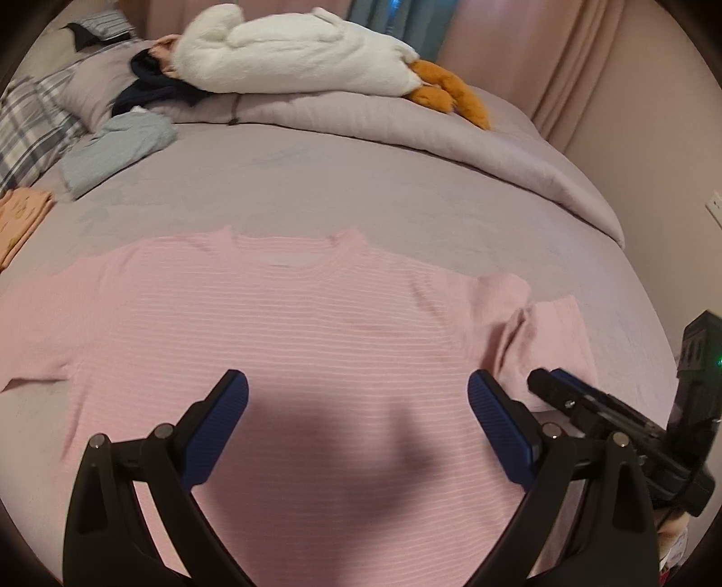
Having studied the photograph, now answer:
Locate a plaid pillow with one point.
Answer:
(27,127)

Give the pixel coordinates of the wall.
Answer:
(654, 113)

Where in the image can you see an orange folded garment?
(18, 221)

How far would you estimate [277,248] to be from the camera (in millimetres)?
254

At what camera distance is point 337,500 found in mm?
139

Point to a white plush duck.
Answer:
[298, 54]

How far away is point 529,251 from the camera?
365 mm

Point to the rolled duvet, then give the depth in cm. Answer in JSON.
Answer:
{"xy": [451, 149], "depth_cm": 46.0}

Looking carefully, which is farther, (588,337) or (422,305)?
(588,337)

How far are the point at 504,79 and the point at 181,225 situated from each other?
1412 millimetres

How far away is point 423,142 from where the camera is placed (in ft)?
1.495

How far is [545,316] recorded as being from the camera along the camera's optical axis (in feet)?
0.815

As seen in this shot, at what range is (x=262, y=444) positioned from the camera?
0.151 metres

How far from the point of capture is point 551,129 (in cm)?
102.9

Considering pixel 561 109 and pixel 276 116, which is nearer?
pixel 276 116

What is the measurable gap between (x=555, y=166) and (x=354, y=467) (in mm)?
751

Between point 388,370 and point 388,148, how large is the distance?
1.379ft

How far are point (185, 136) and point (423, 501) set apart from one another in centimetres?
62.9

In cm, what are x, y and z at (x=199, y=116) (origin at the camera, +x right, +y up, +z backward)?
(-33.7, 37.0, -40.7)

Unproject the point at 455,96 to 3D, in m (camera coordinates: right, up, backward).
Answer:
(0.240, 0.514, -0.549)

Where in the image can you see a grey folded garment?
(113, 149)

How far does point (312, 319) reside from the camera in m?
0.216

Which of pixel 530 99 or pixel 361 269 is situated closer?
pixel 361 269
